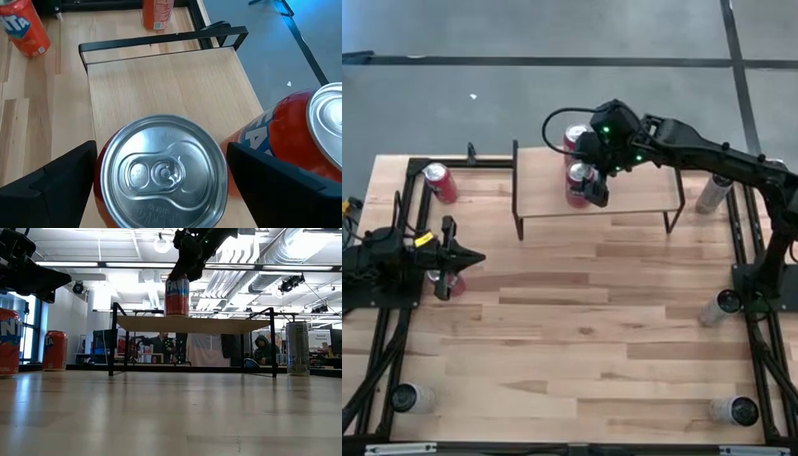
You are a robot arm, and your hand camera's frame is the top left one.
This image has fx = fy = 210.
<question>Estimate how far from the lens the canned beverage at pixel <161, 175> is. In inches, please. A rough figure will do. Write numbers in words.</question>
<answer>three inches</answer>
